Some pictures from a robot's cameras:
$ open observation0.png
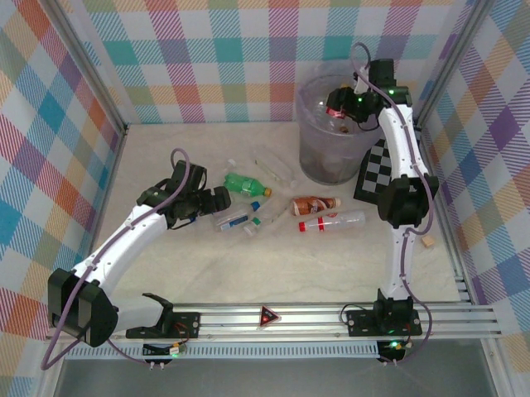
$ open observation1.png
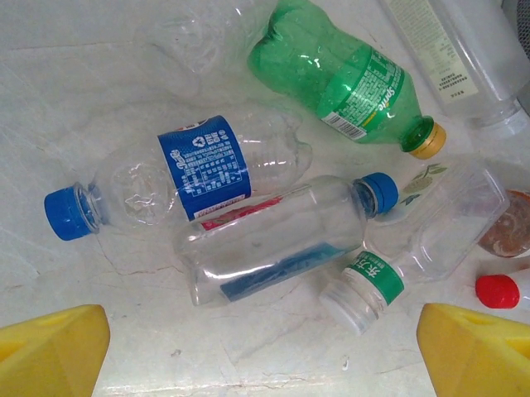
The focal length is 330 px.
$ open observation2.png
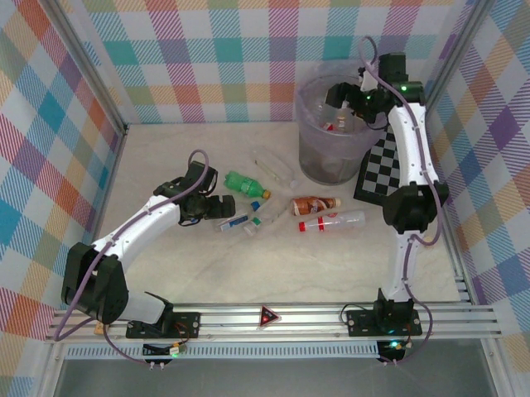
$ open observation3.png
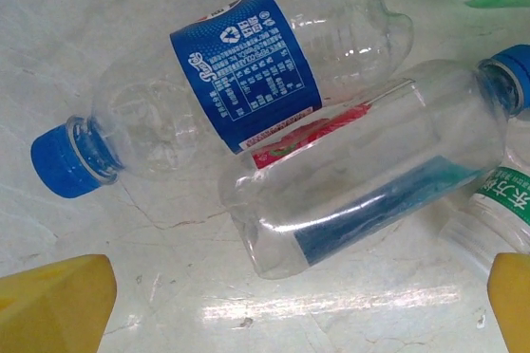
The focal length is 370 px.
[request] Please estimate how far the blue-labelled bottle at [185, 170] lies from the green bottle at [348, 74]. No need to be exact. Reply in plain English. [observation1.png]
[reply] Somewhere around 5 inches.
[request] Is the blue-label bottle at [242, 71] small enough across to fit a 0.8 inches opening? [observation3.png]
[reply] no
